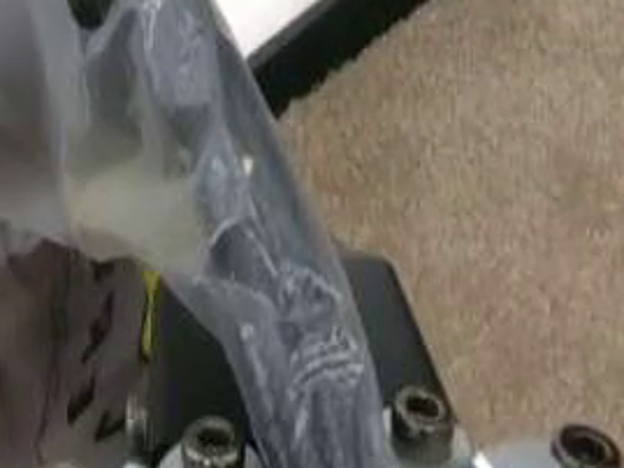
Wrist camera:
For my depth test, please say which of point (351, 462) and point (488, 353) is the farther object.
point (488, 353)
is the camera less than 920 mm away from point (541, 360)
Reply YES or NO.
YES
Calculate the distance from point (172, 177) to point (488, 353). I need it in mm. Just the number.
363
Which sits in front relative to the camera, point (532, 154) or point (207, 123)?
point (207, 123)
